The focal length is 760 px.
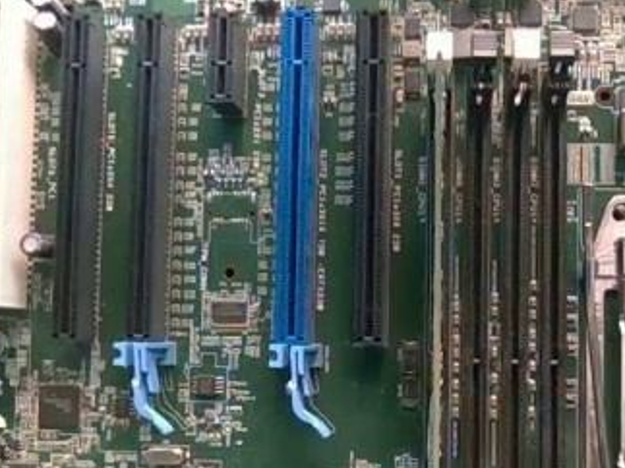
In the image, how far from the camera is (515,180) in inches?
8.08

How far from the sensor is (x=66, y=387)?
8.65 inches

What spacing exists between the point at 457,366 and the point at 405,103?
0.074 metres

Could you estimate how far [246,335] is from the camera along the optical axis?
214 mm

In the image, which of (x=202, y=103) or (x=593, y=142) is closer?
(x=593, y=142)

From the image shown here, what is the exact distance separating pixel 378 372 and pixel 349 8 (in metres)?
0.103

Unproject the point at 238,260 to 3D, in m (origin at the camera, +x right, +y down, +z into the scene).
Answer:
(-0.020, 0.008, 0.217)

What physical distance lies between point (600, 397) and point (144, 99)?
0.489 ft

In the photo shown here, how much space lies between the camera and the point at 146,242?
21.7cm

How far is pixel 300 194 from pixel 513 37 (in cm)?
6.8

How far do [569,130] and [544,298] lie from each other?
0.047 meters

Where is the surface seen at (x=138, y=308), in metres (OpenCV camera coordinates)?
(-0.047, 0.021, 0.214)

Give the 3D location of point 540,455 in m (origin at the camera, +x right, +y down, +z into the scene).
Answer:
(0.060, 0.059, 0.192)

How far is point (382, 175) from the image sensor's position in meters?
0.210

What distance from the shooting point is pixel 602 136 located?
0.204m

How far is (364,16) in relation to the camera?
0.692 feet

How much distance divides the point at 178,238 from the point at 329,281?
0.045 m

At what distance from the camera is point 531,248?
0.202 meters

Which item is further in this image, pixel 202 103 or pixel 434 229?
pixel 202 103

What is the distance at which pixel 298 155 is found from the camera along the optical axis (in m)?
0.211
